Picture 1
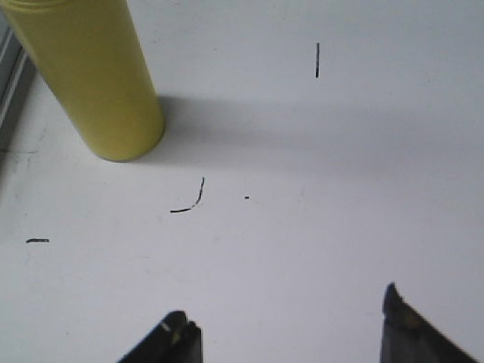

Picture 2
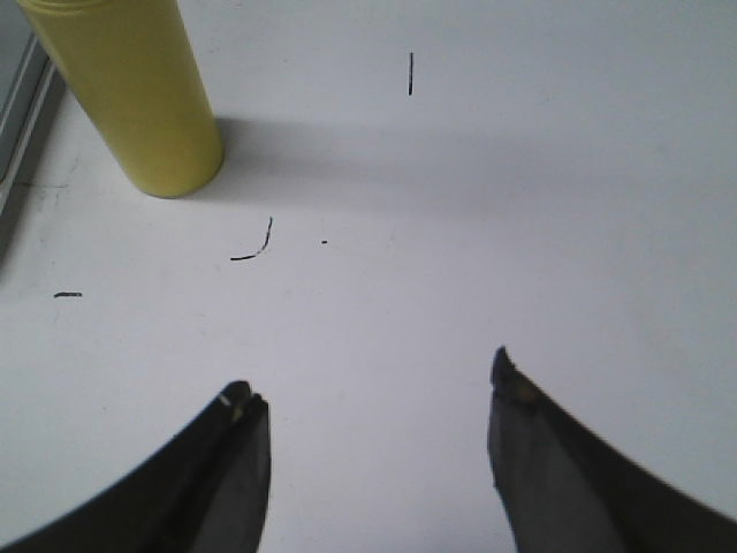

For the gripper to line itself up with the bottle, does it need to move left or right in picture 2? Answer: left
